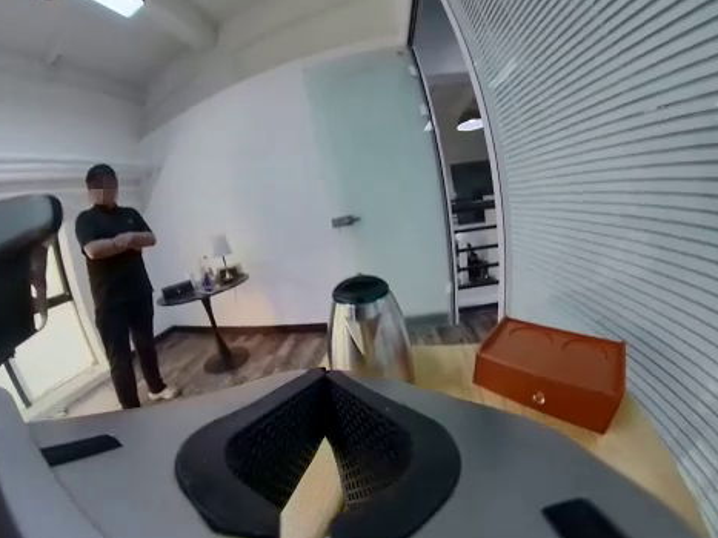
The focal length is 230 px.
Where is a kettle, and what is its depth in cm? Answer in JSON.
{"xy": [363, 329], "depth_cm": 33.3}
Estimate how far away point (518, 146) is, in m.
0.584
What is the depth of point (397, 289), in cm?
186.5
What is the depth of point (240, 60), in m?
1.882
